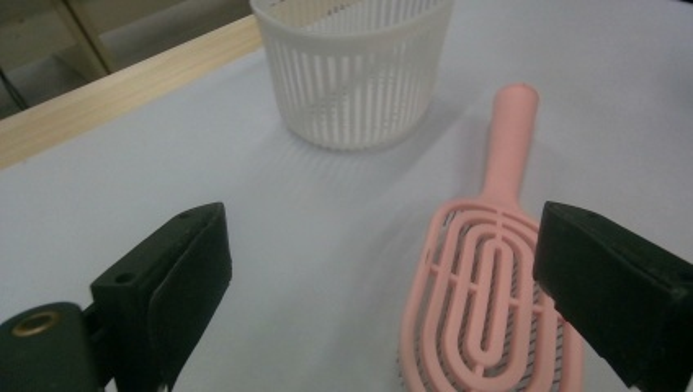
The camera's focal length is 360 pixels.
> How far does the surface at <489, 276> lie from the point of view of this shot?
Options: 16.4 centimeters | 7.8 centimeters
16.4 centimeters
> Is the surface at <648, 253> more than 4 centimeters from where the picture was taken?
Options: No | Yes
Yes
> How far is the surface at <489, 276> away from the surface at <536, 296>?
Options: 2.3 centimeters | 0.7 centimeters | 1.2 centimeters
2.3 centimeters
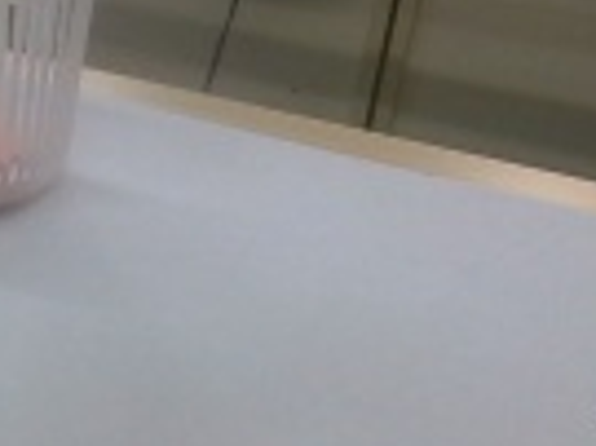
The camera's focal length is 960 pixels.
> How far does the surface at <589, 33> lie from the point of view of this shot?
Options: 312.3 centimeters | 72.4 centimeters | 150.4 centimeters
150.4 centimeters
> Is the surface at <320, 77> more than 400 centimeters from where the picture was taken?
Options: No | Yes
No
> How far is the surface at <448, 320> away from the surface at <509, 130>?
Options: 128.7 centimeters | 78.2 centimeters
128.7 centimeters
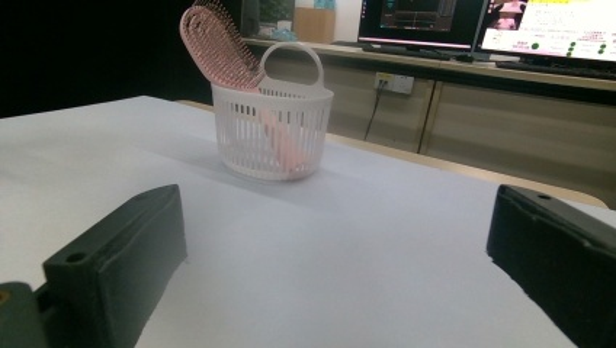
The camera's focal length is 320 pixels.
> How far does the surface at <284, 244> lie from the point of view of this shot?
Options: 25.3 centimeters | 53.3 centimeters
25.3 centimeters
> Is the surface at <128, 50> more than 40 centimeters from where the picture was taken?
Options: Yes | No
Yes
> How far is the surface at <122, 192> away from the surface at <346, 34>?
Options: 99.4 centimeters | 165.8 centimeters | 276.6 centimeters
276.6 centimeters
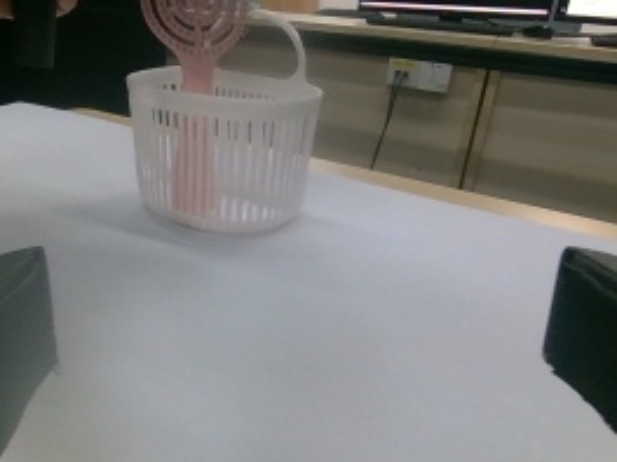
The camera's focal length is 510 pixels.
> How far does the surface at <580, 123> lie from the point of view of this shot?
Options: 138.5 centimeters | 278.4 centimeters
138.5 centimeters
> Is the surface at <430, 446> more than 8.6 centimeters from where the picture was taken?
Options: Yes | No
Yes
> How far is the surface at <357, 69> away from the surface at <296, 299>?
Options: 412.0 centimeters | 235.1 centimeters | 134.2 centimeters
134.2 centimeters
